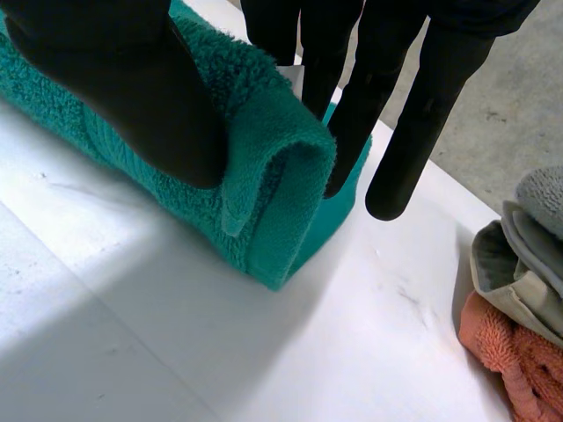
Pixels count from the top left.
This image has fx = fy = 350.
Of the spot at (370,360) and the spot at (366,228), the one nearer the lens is the spot at (370,360).
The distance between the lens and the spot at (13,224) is 14.4 centimeters.
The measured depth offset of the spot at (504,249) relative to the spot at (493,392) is 9.9 centimeters.
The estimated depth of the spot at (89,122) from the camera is 15.6 centimeters.
